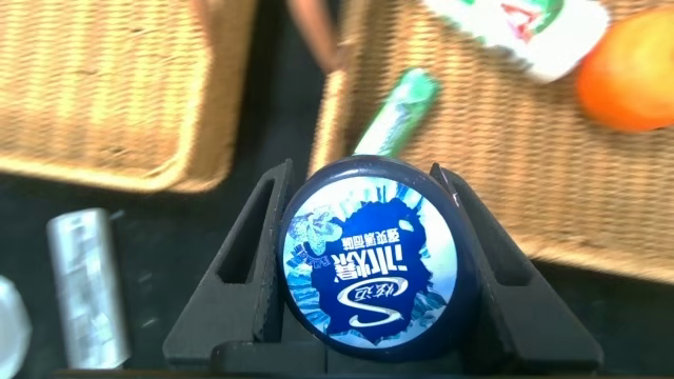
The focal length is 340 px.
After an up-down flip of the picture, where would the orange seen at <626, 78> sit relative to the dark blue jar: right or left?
Right.

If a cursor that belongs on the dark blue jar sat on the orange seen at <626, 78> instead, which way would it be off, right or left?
Right.

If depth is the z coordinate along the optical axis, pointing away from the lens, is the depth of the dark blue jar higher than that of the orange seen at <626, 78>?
No.

